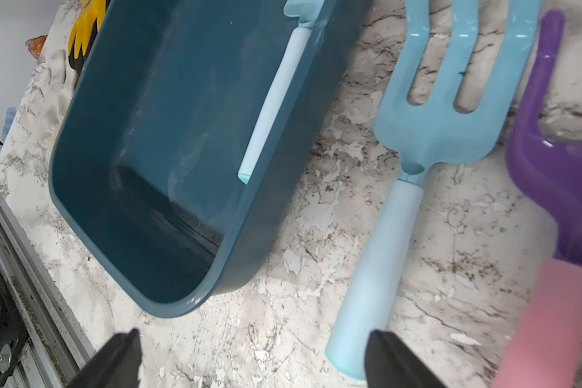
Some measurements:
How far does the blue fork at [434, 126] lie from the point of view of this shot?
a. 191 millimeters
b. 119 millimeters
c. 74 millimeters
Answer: a
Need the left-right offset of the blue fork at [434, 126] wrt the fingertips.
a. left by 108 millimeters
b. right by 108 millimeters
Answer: b
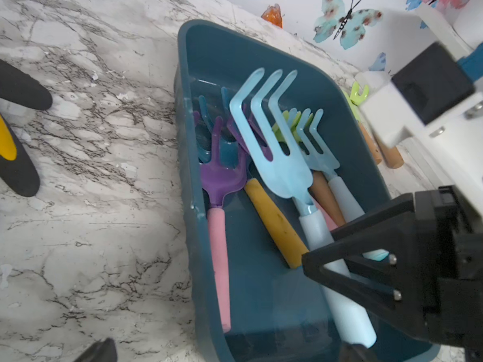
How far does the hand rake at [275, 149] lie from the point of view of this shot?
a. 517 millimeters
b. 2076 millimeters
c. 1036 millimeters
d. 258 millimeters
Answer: d
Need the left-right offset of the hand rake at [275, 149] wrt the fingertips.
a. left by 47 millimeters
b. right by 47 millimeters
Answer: b
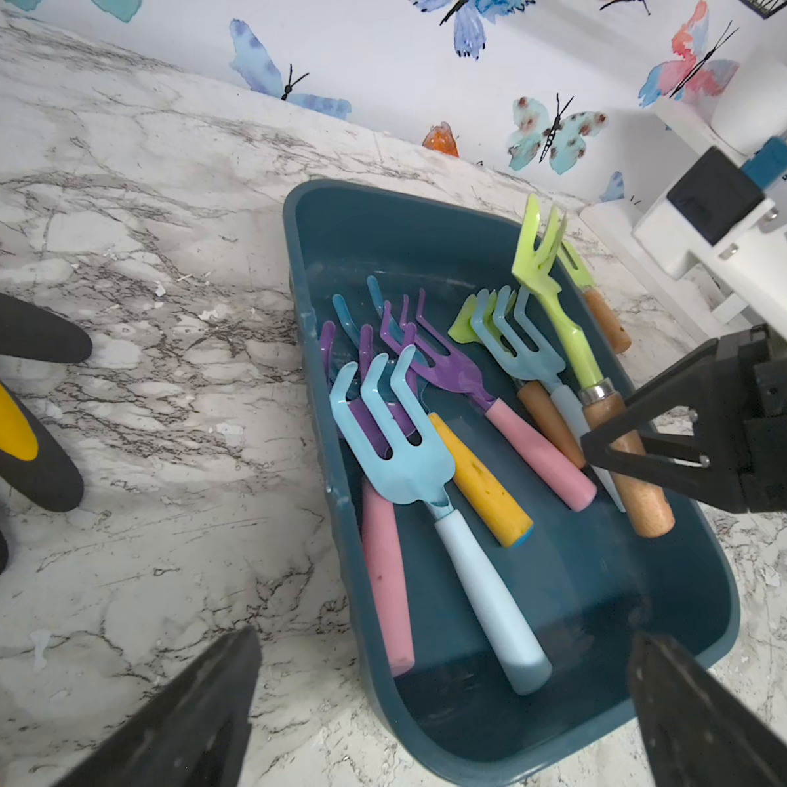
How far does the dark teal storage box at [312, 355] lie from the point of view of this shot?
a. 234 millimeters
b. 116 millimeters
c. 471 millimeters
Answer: a
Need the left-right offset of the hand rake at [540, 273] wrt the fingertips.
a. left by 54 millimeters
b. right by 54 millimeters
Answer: b
